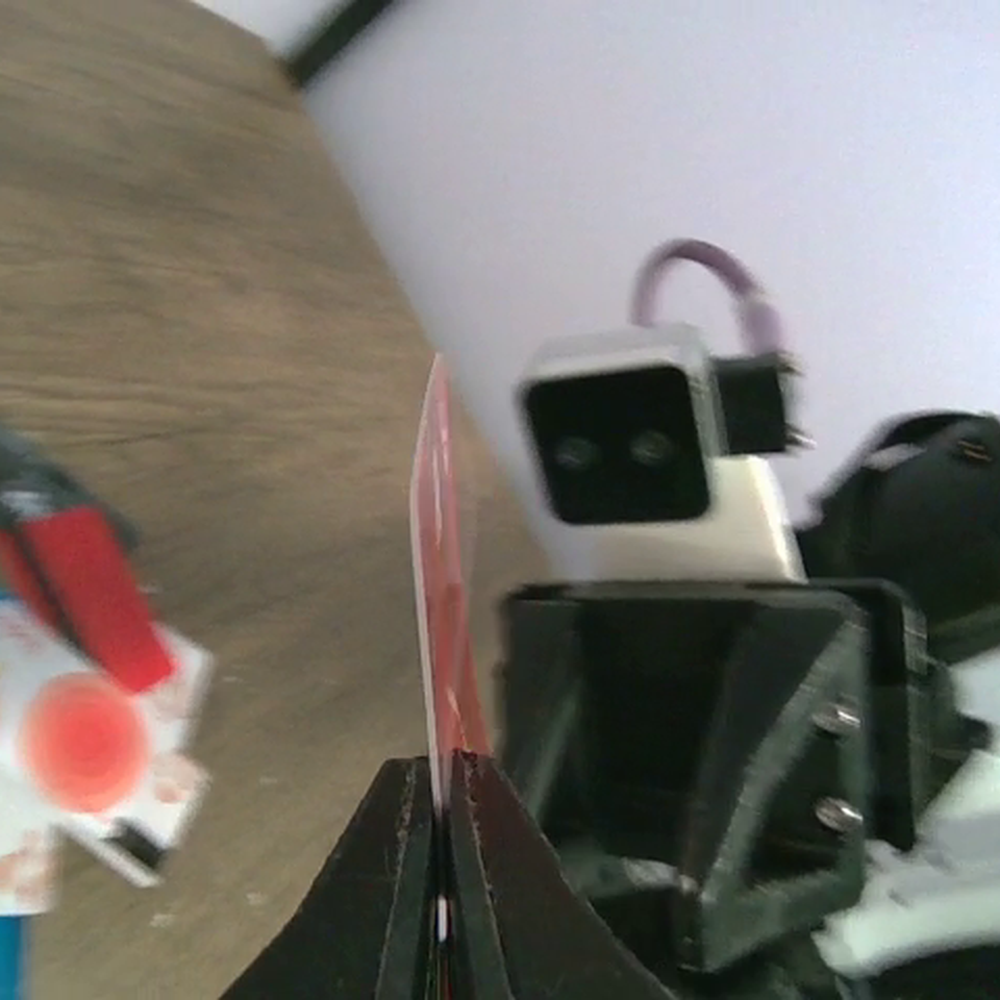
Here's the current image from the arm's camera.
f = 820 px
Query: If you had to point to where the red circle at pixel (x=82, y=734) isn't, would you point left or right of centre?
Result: right
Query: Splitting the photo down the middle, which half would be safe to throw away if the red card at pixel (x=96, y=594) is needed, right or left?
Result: right
